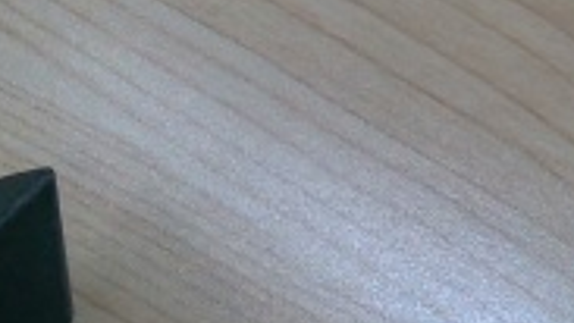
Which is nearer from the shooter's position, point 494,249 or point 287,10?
point 494,249

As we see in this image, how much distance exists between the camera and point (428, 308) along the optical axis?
3.80 inches

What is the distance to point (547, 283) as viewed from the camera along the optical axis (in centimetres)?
9.7

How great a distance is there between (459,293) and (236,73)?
0.051 meters

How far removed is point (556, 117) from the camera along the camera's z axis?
10.8 cm

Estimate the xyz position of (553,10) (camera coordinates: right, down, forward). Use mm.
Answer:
(47, -27, 118)

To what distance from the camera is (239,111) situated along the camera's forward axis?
0.113 meters

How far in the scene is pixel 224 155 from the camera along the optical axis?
10.9 centimetres

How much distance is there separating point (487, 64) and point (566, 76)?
0.013 m

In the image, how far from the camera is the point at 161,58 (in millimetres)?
118

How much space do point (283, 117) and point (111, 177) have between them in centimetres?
2.9

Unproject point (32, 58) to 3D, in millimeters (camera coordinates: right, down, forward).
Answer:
(-43, -18, 120)

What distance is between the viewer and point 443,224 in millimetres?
102

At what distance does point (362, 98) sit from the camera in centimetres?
11.2

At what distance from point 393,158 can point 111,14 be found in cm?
5.7

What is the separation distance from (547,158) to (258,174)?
0.046 m

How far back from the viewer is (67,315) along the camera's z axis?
0.097m

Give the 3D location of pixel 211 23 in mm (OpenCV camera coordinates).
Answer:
(-13, -24, 121)

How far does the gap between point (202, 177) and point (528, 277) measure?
5.2cm

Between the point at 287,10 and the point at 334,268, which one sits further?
the point at 287,10
